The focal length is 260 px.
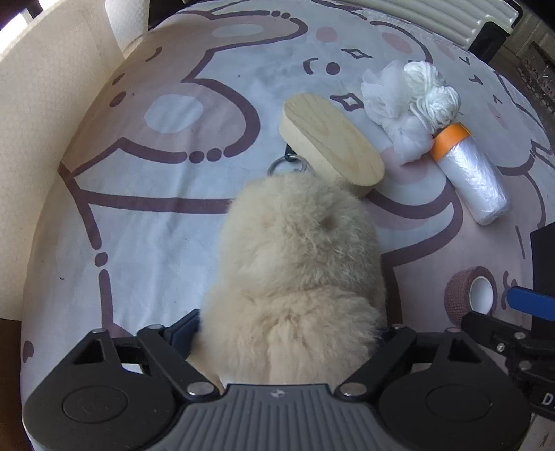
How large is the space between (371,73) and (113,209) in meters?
0.239

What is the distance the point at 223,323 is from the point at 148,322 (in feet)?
0.321

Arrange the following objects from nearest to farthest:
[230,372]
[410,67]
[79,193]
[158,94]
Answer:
[230,372] < [410,67] < [79,193] < [158,94]

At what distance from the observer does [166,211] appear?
17.9 centimetres

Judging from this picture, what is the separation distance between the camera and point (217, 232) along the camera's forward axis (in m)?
0.175

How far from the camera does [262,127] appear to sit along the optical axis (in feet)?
0.640

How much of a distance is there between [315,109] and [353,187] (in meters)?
0.069

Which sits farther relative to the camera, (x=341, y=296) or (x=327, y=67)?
(x=327, y=67)

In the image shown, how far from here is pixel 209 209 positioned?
179mm

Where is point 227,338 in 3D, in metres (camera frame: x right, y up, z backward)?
(-0.018, -0.032, -0.092)

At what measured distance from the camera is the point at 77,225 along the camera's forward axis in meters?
0.180

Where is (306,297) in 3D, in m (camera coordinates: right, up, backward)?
(0.011, -0.016, -0.092)

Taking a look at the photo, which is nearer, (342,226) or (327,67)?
(342,226)

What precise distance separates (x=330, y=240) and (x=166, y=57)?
0.307 m

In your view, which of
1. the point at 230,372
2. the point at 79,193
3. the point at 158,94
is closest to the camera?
the point at 230,372

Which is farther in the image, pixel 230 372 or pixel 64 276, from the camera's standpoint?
pixel 64 276

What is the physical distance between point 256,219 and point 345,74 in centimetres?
22.1

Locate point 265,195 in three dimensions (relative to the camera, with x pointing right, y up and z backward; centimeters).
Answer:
(-0.4, 2.4, -10.5)

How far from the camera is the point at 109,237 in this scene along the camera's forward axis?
176 mm

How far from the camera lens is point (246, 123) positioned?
19.6 cm

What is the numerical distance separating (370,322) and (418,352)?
0.078 feet

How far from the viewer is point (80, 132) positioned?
211 mm

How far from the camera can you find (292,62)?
218mm
